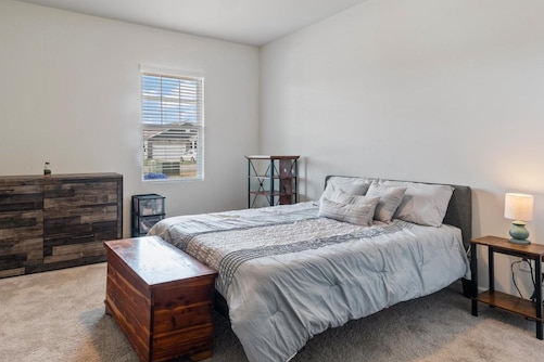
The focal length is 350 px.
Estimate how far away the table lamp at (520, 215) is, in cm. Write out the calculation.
Edges: (519, 193), (517, 243)
Physical size ≈ 36.3 cm
Apparent size = √((519 - 517)² + (243 - 193)²) = 50 px
Distance from the camera = focal length × physical size / apparent size = 350 × 36.3 / 50 = 254.1 cm
